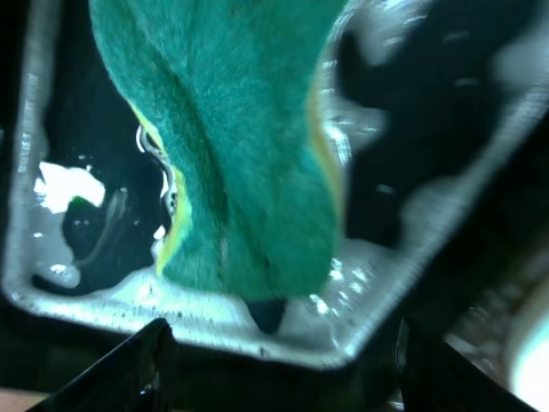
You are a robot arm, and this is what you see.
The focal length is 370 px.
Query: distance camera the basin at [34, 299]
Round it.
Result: The distance between the lens and the basin at [34, 299] is 17 centimetres.
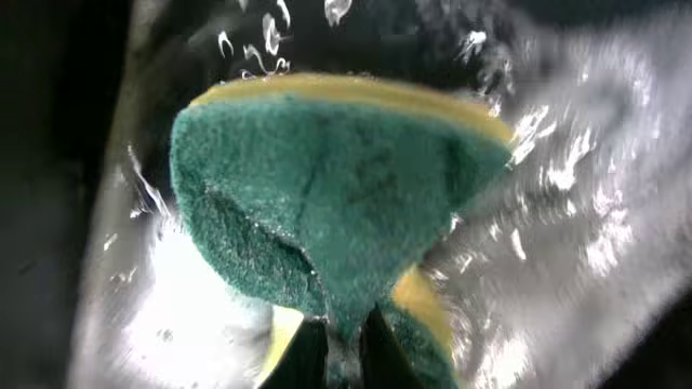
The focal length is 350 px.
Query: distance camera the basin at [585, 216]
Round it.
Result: The distance between the lens and the basin at [585, 216] is 10 centimetres.
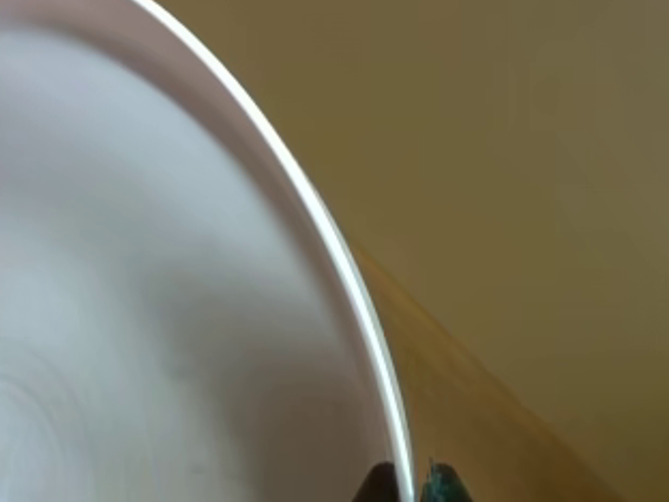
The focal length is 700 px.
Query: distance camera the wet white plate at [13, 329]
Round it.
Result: The distance between the lens and the wet white plate at [13, 329] is 14 centimetres.
